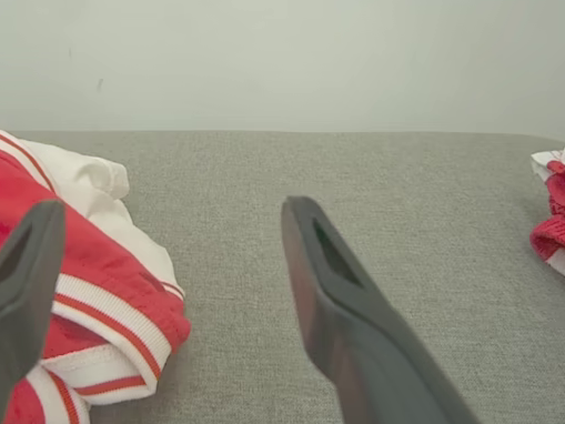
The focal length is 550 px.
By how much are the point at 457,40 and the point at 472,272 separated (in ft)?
1.29

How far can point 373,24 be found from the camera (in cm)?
61.8

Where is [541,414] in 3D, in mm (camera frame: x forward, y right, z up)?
(249, 108, -86)

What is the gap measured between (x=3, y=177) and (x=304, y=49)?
18.18 inches

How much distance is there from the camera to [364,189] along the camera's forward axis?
0.40 m

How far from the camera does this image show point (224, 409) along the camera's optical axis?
234 millimetres

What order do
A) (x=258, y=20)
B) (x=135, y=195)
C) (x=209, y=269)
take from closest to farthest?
(x=209, y=269) < (x=135, y=195) < (x=258, y=20)

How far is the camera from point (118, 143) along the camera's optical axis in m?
0.45

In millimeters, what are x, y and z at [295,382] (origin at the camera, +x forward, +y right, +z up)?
(248, 5, -76)

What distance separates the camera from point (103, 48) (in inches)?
23.79

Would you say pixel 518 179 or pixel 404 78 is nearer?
pixel 518 179

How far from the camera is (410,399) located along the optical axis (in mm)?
74

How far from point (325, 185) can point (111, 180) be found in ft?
0.53

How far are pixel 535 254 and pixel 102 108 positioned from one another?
19.39 inches

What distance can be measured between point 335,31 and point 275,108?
10.8 centimetres

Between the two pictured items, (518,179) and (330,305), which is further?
(518,179)

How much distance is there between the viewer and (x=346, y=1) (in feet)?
1.98

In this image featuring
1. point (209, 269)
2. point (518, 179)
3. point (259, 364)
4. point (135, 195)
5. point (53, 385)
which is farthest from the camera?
point (518, 179)

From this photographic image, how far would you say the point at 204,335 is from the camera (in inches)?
10.39

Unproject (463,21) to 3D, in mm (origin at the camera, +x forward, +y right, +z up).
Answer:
(623, 195, 209)

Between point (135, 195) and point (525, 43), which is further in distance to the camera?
point (525, 43)

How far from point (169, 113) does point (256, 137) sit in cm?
20.8

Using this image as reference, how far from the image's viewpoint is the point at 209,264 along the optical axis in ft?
1.01
